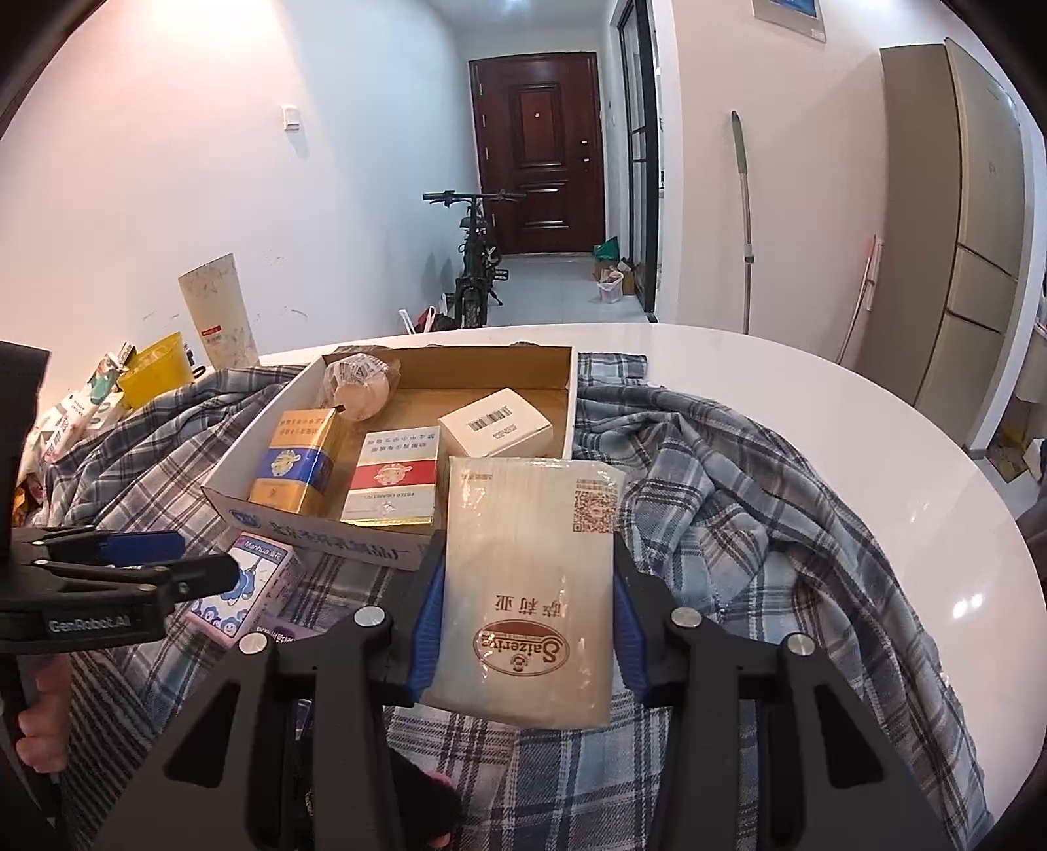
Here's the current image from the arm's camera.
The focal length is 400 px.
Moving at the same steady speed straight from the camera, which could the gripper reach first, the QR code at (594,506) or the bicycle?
the QR code
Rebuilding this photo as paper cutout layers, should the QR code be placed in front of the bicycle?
yes
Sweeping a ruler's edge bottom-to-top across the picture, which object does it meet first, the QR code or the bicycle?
the QR code
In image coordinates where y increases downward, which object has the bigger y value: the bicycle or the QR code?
the QR code
